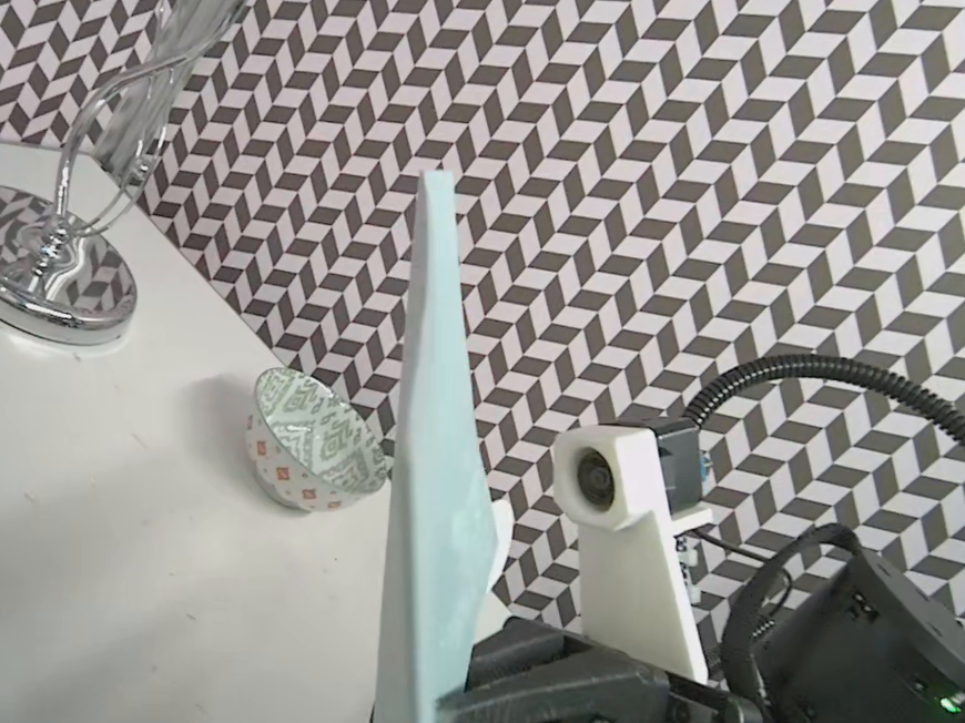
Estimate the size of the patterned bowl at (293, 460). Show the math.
True span ≈ 11.7 cm
Edge pixels: (275, 368), (342, 506)
Span in the image = √((342 − 275)² + (506 − 368)²) = 153 px
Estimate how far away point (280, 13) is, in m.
0.75
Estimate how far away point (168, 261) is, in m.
0.71
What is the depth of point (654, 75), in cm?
63.6
